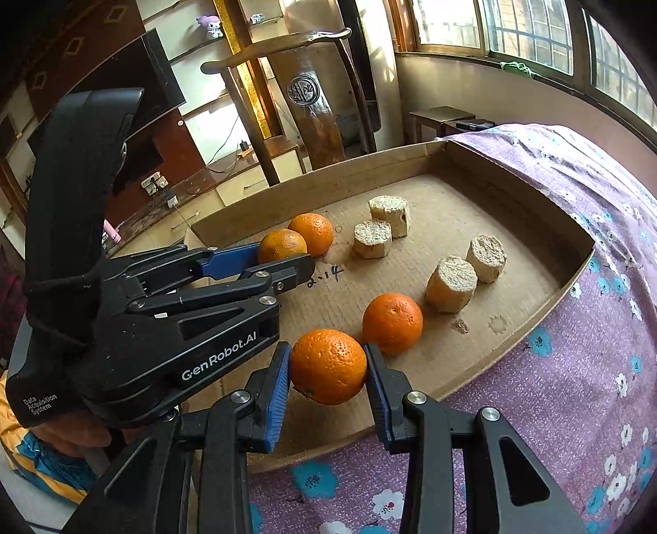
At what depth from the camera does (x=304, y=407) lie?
0.428 feet

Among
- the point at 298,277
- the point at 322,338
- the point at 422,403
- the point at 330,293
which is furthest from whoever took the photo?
the point at 330,293

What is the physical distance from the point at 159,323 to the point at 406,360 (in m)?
0.126

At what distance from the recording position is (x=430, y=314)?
150mm

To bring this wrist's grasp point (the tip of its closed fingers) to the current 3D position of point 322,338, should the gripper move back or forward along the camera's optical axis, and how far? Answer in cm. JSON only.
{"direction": "back", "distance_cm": 2.6}

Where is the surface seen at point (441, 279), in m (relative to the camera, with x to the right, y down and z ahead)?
(0.064, -0.002, 0.128)

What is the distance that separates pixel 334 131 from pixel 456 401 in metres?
0.761

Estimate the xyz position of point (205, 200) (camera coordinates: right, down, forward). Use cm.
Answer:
(-76.2, -53.2, 142.8)

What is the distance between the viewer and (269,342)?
10.0 cm

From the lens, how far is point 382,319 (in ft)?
0.416

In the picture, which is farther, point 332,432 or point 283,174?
point 283,174

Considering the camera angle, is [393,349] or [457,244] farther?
[457,244]

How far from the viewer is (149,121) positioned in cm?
113.1

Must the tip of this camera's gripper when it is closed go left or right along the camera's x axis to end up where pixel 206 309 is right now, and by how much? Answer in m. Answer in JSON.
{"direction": "left", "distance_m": 0.045}

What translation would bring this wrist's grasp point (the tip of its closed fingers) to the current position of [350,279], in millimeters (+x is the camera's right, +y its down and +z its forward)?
(17, -39, 48)

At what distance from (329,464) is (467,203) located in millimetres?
244

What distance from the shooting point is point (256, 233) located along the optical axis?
0.778 ft

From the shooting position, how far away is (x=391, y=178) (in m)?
0.247

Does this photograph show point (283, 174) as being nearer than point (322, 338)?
No

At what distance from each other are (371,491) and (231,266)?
16.0cm

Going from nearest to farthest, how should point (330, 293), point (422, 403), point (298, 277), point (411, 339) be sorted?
point (422, 403), point (411, 339), point (298, 277), point (330, 293)

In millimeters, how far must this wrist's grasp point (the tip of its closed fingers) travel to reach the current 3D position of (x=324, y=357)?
33

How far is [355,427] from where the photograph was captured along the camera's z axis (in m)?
0.119

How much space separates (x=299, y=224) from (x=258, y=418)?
0.459 feet

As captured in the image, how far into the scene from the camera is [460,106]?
1146 mm

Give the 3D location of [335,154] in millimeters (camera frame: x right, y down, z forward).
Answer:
(34, -405, 716)

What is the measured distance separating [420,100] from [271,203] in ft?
6.190
